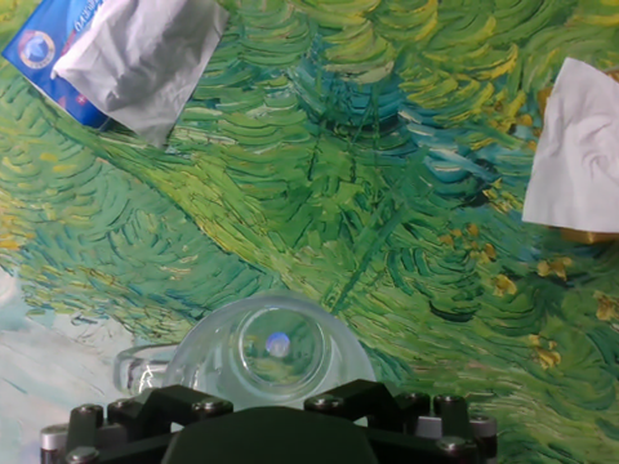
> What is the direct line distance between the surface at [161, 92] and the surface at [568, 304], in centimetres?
I get 41.4 centimeters.
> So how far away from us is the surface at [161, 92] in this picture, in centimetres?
That's 51.0 centimeters.
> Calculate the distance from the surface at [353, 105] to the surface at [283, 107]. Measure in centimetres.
The distance is about 6.4 centimeters.
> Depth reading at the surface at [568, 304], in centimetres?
Roughly 54.7 centimeters.
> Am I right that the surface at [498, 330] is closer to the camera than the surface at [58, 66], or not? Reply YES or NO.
NO
